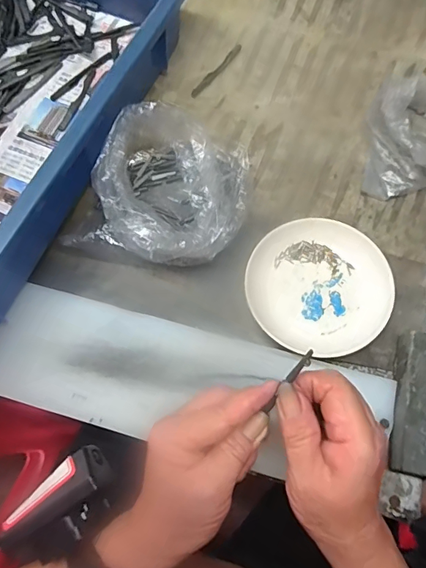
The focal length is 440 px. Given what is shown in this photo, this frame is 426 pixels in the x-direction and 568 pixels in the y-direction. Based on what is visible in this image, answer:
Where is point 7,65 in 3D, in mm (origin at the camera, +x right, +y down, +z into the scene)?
(-212, -226, 456)

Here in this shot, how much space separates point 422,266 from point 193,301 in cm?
20.2

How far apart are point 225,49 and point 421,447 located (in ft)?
1.387

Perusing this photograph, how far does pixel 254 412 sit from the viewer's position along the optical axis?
26.2 cm

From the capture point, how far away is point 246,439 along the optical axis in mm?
264

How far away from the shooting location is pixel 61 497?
0.861ft

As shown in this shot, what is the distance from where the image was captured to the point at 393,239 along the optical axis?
39.8 centimetres

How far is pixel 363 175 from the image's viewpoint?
419 millimetres

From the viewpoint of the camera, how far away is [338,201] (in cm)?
41.2

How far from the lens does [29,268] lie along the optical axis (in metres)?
0.363

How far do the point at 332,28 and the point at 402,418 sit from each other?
412mm

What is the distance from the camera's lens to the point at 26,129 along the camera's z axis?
431 millimetres

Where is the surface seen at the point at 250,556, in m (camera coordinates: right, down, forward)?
(0.034, 0.244, 0.395)

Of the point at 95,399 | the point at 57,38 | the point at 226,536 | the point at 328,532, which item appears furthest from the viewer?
the point at 57,38

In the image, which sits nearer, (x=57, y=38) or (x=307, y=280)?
(x=307, y=280)

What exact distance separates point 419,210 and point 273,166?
5.54 inches

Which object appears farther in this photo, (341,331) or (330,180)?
(330,180)

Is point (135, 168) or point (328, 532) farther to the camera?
point (135, 168)

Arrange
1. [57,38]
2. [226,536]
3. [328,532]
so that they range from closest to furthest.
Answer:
[328,532], [226,536], [57,38]

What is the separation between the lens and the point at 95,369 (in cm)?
35.2

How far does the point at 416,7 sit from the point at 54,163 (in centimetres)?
43.5

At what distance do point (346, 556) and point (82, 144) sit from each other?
13.11 inches

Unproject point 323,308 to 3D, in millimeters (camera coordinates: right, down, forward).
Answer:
(93, 20, 370)
